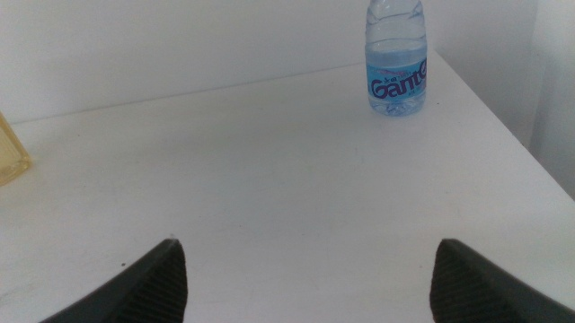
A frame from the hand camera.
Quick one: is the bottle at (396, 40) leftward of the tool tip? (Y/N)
N
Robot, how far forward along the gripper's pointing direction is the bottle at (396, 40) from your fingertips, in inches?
Around 13.2 in forward.
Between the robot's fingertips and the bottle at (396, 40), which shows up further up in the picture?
In the picture, the bottle at (396, 40) appears further up.
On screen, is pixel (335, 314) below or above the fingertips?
In the picture, pixel (335, 314) is below the fingertips.
